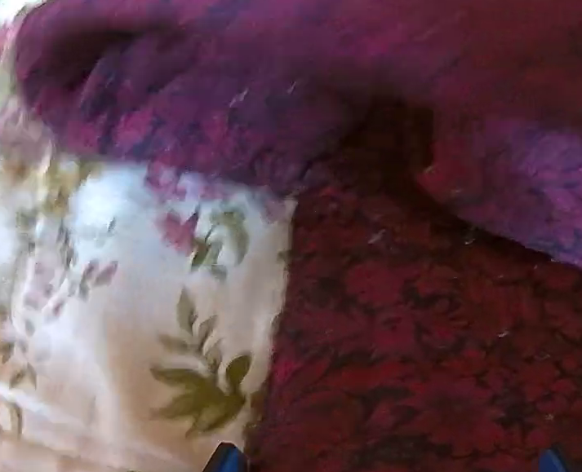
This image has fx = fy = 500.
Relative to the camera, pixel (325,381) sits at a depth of 12.7 cm.
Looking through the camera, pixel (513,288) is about 17.0 cm away.
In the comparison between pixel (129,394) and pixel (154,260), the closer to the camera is pixel (129,394).
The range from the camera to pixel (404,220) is 18.1 cm.
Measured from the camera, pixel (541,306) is 16.8 cm away.
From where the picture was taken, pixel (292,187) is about 19.6 cm away.
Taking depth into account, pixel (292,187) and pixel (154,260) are 6.2 cm apart.
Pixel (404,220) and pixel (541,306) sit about 6.1 cm from each other.
